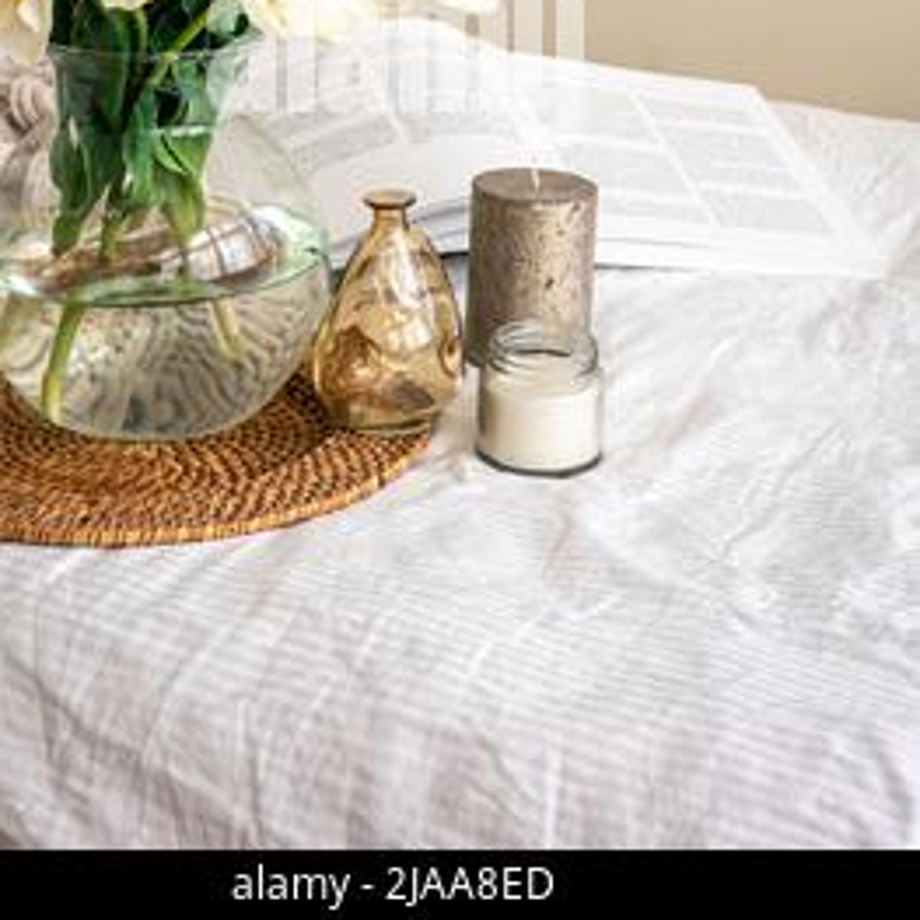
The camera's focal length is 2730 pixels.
Along the camera's viewing axis, the small gold mercury glass vase @ [390, 330] is 1.35 metres out.
The glass candle holder appears at a camera distance of 1.31 metres.
Looking through the camera, the spot at [785, 446] is about 1.36 metres away.
Measured in 3D, the distance from the small gold mercury glass vase @ [390, 330] to the glass candle holder @ [540, 400] is 0.09 metres.
A string stretched from the spot at [795, 463] to the round glass vase @ [148, 253] would measure 0.33 metres.
The camera is separated from the round glass vase @ [148, 253] by 1.29 metres.
Measured point to point, the spot at [362, 613] and the spot at [841, 582] are 0.22 metres apart.
In this image, the depth of the spot at [362, 613] is roughly 1.19 metres.
